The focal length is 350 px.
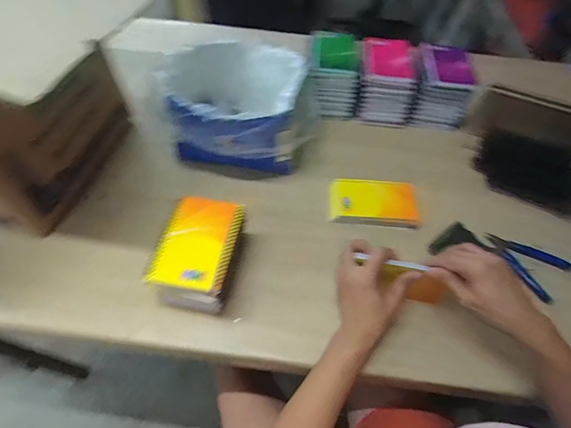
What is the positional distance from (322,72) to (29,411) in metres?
1.490

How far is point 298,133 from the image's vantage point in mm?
576

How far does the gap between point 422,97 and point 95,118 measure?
61.3 centimetres

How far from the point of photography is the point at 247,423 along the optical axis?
0.577 metres

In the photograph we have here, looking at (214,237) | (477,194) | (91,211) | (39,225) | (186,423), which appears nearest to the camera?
(214,237)

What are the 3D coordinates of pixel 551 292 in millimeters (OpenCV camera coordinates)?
(421, 124, 549)

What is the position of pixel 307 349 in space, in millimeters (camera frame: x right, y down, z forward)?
(30, 179, 457)

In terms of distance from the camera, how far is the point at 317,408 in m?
0.387

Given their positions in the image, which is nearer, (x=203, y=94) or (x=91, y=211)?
(x=91, y=211)

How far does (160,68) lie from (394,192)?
445 mm

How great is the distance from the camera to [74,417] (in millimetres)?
1273

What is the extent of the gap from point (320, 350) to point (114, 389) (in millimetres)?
1070

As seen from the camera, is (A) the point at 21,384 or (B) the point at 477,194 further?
(A) the point at 21,384

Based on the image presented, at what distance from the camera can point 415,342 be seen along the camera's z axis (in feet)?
1.542

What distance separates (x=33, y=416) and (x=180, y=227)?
1.293 metres

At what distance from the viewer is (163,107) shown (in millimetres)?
537

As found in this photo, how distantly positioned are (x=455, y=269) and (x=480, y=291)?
3.5 cm

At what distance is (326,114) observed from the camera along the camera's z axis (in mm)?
730

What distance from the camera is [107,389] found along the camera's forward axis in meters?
1.205

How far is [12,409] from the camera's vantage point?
1.212 meters

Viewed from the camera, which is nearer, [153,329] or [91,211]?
[153,329]

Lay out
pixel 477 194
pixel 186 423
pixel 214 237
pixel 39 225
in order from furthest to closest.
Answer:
pixel 186 423 > pixel 477 194 > pixel 39 225 > pixel 214 237

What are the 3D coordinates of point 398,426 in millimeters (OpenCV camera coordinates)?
(176, 332, 543)
